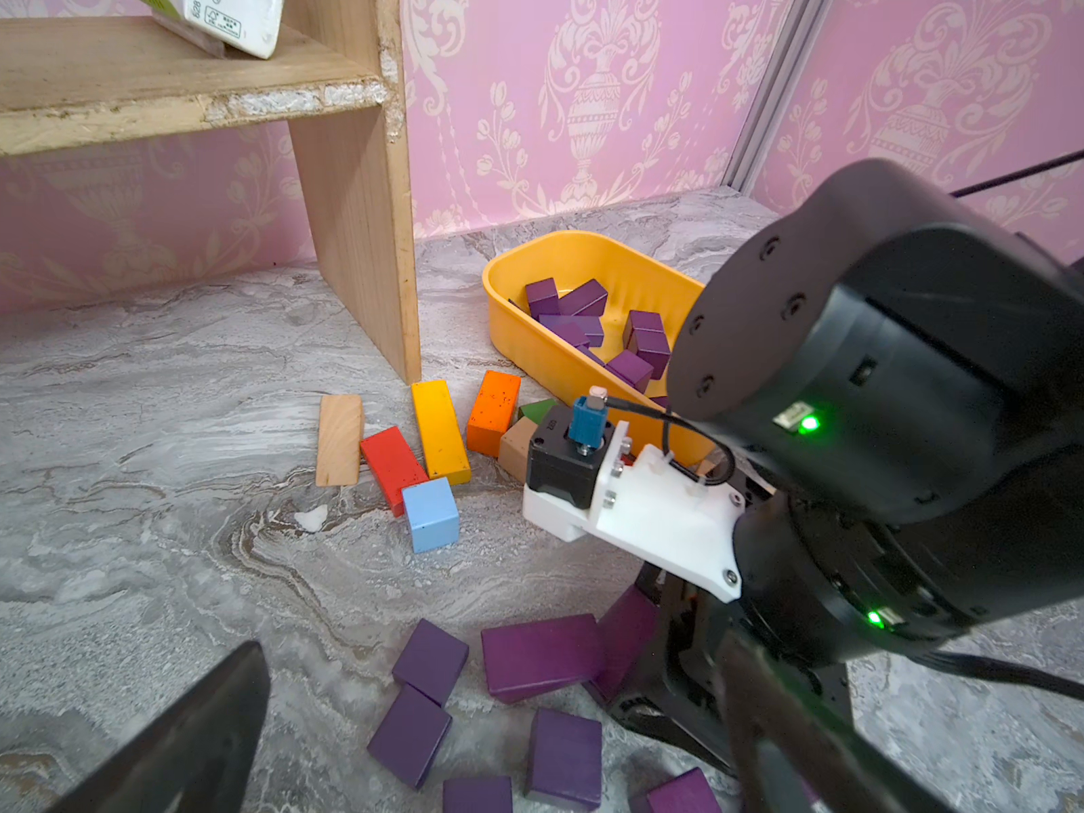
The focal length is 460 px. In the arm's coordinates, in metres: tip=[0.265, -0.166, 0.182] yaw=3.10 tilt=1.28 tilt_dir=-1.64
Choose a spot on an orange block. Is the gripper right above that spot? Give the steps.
Orange block: at (496, 399)
Where the gripper would land: (465, 784)
Gap right in the picture ~ 0.014 m
Gap up in the picture ~ 0.220 m
Picture right, in the arm's axes = (cos(yaw), sin(yaw)) = (cos(3.10), sin(3.10)) = (-0.999, 0.042)
Picture up, in the arm's axes = (-sin(yaw), cos(yaw)) = (-0.042, -0.999)
Move = gap right * picture right + gap up * picture up = 0.014 * (-0.999, 0.042) + 0.220 * (-0.042, -0.999) = (-0.023, -0.219) m
New position = tip + move = (0.265, -0.166) + (-0.023, -0.219) = (0.242, -0.385) m
Length of the move = sqrt((-0.023)**2 + (-0.219)**2) = 0.220 m
Lined up (within 0.02 m)? 0.220 >= 0.02, so no
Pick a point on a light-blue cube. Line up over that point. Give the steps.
Light-blue cube: at (429, 498)
Where the gripper would land: (465, 784)
Gap right in the picture ~ -0.030 m
Gap up in the picture ~ 0.134 m
Picture right, in the arm's axes = (cos(yaw), sin(yaw)) = (cos(3.10), sin(3.10)) = (-0.999, 0.042)
Picture up, in the arm's axes = (-sin(yaw), cos(yaw)) = (-0.042, -0.999)
Move = gap right * picture right + gap up * picture up = -0.030 * (-0.999, 0.042) + 0.134 * (-0.042, -0.999) = (0.024, -0.135) m
New position = tip + move = (0.265, -0.166) + (0.024, -0.135) = (0.289, -0.301) m
Length of the move = sqrt(0.024**2 + (-0.135)**2) = 0.137 m
Already lined up (within 0.02 m)? 0.137 >= 0.02, so no
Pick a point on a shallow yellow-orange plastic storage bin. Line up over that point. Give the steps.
Shallow yellow-orange plastic storage bin: at (578, 258)
Where the gripper would land: (465, 784)
Gap right in the picture ~ 0.098 m
Gap up in the picture ~ 0.407 m
Picture right, in the arm's axes = (cos(yaw), sin(yaw)) = (cos(3.10), sin(3.10)) = (-0.999, 0.042)
Picture up, in the arm's axes = (-sin(yaw), cos(yaw)) = (-0.042, -0.999)
Move = gap right * picture right + gap up * picture up = 0.098 * (-0.999, 0.042) + 0.407 * (-0.042, -0.999) = (-0.115, -0.402) m
New position = tip + move = (0.265, -0.166) + (-0.115, -0.402) = (0.150, -0.568) m
Length of the move = sqrt((-0.115)**2 + (-0.402)**2) = 0.418 m
Already lined up (within 0.02 m)? 0.418 >= 0.02, so no
